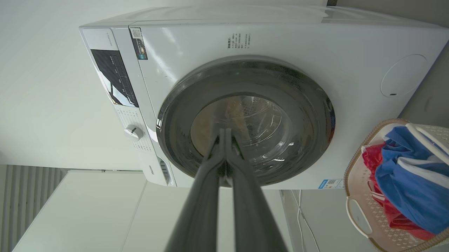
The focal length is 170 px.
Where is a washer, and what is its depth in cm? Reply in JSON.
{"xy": [293, 74], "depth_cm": 35.4}
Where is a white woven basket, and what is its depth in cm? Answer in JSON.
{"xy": [391, 240], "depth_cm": 40.3}
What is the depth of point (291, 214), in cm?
136.5
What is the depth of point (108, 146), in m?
1.48
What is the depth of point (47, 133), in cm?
140.7
